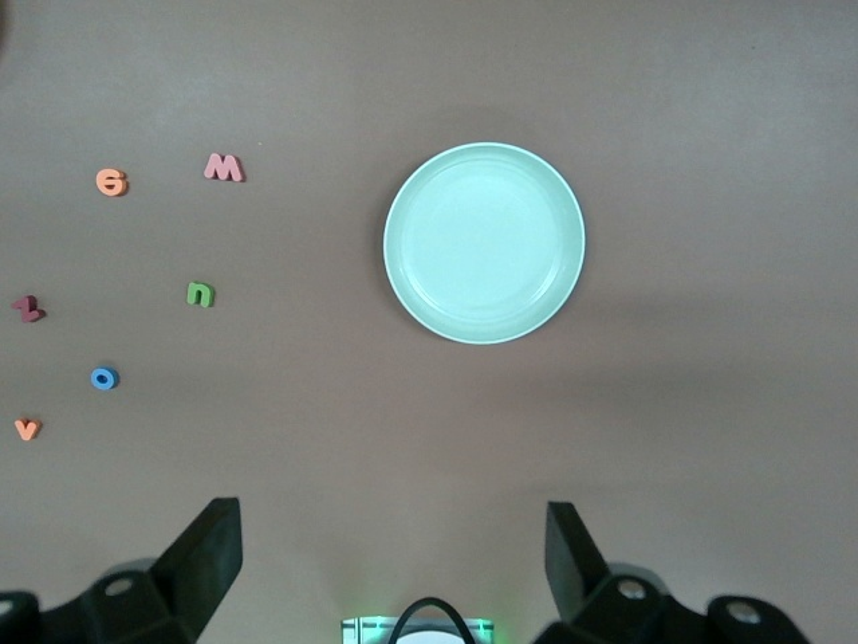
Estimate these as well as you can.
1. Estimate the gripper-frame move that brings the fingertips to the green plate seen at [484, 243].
right: 68 mm; up: 99 mm; forward: 379 mm
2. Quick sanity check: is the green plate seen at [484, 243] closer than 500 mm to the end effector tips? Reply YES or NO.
YES
